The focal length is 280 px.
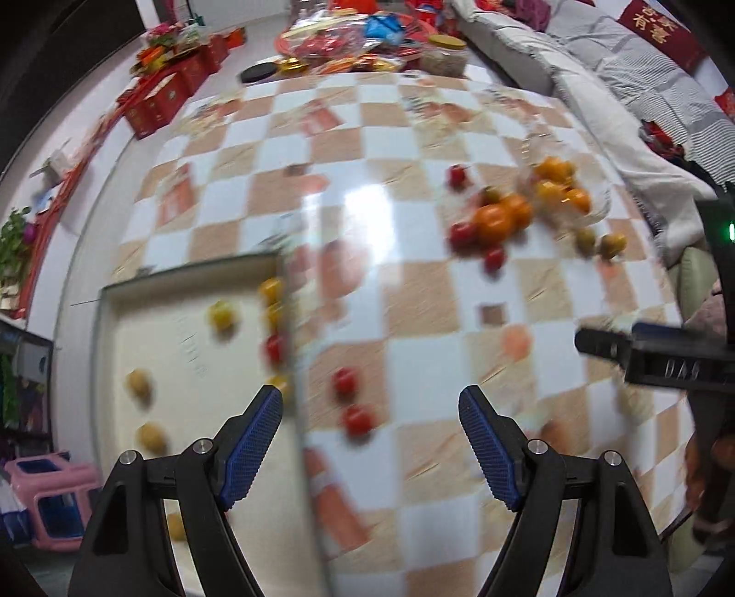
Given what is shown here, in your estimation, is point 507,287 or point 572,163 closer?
point 507,287

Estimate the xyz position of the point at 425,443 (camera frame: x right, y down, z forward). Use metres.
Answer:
(0.041, 0.097, 0.192)

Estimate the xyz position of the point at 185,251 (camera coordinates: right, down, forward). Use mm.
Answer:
(-189, -63, 240)

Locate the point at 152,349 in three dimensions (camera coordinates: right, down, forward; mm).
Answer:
(-199, 32, 202)

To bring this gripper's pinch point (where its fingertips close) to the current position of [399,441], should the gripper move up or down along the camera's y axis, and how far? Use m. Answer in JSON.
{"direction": "down", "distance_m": 0.059}

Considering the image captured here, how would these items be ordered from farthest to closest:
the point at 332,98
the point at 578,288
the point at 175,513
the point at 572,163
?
the point at 332,98
the point at 572,163
the point at 578,288
the point at 175,513

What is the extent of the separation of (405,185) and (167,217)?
0.885ft

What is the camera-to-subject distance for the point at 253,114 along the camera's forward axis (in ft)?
1.027

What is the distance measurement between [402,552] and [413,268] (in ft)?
0.775

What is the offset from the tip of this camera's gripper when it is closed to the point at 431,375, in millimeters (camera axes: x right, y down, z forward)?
(47, 12, 78)

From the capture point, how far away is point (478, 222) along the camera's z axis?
0.225m

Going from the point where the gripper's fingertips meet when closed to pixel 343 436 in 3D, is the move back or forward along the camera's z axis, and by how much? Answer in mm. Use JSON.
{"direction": "forward", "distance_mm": 63}

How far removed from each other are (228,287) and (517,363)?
0.826 ft

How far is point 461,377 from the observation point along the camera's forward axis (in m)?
0.208

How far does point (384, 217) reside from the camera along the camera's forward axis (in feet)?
0.824

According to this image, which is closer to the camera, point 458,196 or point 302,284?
point 302,284

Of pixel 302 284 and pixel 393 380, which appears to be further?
pixel 302 284

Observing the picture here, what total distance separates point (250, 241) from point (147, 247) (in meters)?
0.136

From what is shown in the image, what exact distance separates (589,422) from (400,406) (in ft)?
0.610

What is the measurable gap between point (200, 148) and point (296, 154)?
155 millimetres

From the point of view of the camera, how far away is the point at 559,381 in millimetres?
206

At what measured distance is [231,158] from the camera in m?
0.282

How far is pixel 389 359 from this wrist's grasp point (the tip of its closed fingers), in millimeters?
83

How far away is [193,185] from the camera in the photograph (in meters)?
0.268

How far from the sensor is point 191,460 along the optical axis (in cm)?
6.2

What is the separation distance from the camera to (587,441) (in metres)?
0.187

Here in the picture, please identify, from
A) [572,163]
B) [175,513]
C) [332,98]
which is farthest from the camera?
[332,98]
